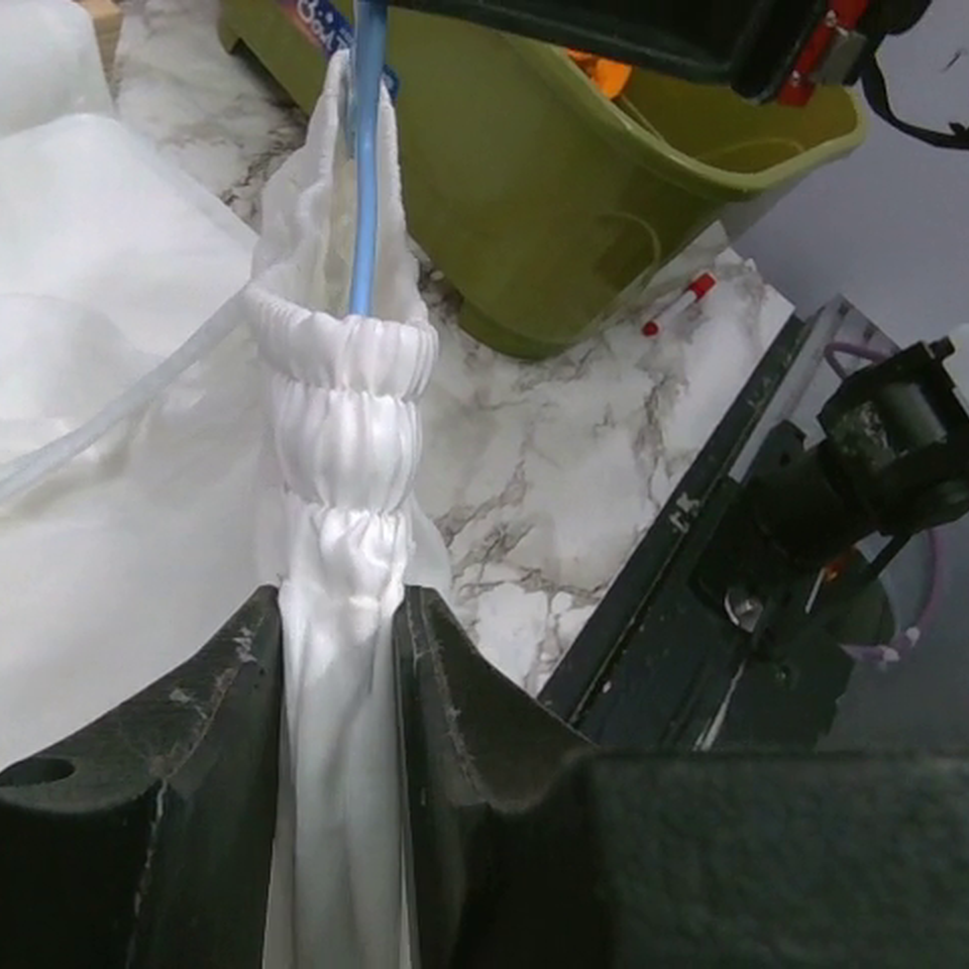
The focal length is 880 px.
Q: From what you can see on screen, is the white fabric at <348, 362> up or down from the bin at <568, 182>?
a. down
b. up
A: a.
Q: Compared with the bin at <568, 182>, is the white fabric at <348, 362> farther from the camera or closer to it?
a. closer
b. farther
A: a.
Q: The bin at <568, 182> is fixed in place; which horizontal direction should the white fabric at <348, 362> be shifted to reach it?
a. left
b. right
A: b.
